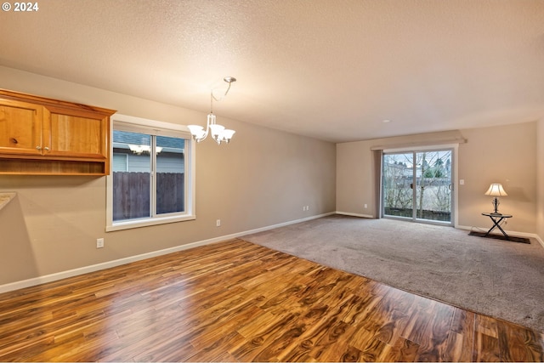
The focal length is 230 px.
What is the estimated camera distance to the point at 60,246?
2.84 meters

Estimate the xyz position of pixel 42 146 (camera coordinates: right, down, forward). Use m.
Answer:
(-2.54, -0.38, 2.50)

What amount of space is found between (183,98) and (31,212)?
232 centimetres

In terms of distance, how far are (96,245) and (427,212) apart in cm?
721

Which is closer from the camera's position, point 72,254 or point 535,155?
point 72,254

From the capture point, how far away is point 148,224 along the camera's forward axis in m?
3.53

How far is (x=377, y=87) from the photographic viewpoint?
9.62 feet

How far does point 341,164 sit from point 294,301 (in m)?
5.89

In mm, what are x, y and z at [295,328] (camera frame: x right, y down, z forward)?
(199, 1255, 1931)

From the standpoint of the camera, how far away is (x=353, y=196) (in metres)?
7.30

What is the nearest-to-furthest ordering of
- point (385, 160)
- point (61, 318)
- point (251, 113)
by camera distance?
point (61, 318) < point (251, 113) < point (385, 160)

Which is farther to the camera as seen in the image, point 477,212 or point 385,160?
point 385,160

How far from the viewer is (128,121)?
3.33 metres

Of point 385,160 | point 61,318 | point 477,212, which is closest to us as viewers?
point 61,318

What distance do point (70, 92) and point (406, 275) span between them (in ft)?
16.1

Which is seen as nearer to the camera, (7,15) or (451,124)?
(7,15)

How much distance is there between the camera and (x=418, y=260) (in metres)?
3.45

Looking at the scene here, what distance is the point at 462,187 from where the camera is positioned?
5.44m

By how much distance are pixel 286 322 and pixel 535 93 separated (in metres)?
4.34

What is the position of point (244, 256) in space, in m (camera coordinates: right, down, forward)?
(-0.45, 1.21, 3.65)

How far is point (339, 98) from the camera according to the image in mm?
3350

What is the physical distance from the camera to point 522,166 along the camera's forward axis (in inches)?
187

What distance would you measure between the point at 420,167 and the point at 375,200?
1.47m
